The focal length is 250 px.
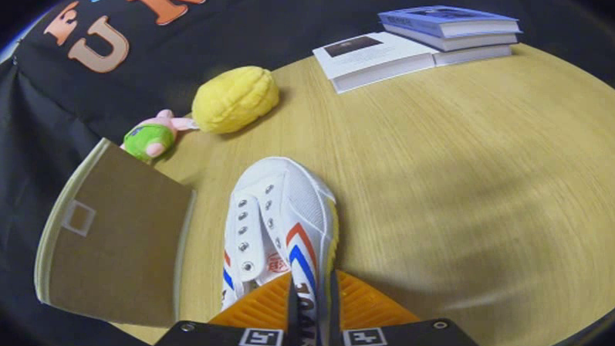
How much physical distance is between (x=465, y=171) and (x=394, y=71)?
0.543ft

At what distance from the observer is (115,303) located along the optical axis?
0.434 feet

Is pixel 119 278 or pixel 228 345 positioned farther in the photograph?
pixel 119 278

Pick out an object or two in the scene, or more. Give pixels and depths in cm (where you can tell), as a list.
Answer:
- brown storage box (116, 248): 15.8 cm
- wooden table (471, 171): 15.7 cm
- white shoe (278, 225)
- yellow plush toy (235, 99): 26.8 cm

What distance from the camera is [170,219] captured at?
0.758 feet

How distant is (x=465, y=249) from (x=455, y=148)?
8.8 centimetres

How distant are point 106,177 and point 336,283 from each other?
219 mm

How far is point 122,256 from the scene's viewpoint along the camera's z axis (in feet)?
0.528

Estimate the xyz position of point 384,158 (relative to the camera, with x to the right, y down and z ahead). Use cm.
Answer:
(6.4, -1.3, 19.7)

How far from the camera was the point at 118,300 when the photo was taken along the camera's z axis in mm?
137

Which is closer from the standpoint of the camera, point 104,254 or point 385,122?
point 104,254

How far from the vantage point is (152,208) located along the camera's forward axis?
21.4 cm

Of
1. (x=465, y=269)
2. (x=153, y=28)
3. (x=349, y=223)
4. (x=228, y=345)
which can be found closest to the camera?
(x=228, y=345)

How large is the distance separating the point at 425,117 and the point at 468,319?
0.580 feet

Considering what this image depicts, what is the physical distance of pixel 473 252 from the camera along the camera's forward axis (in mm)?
120

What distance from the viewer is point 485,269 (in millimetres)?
109

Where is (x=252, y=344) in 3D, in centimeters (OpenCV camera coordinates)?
(-1.7, 5.5, 6.3)

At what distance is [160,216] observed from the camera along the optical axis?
220 millimetres
